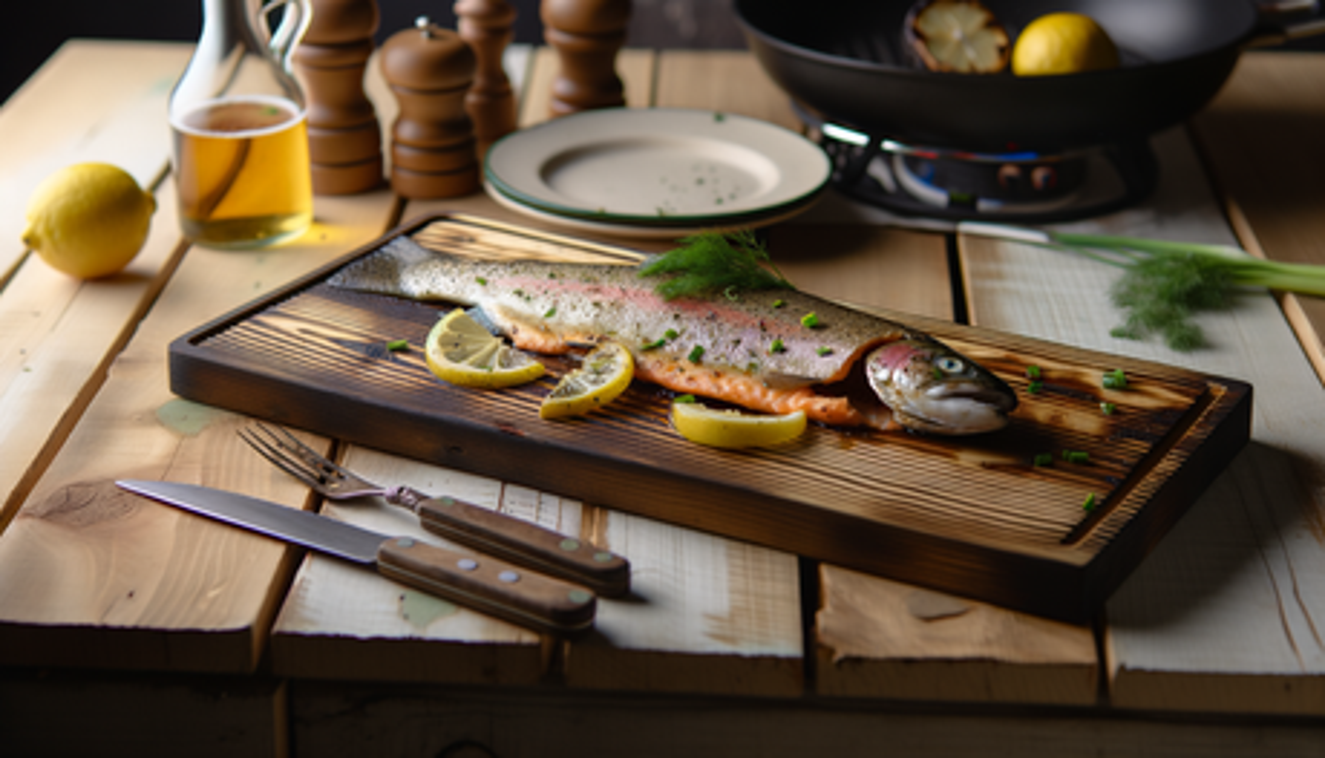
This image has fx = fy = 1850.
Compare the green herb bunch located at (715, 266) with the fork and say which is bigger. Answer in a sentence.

The fork is larger.

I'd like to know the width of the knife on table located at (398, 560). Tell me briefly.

The knife on table located at (398, 560): about 1.8cm.

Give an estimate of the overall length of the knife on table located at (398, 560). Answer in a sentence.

That's around 20.4cm.

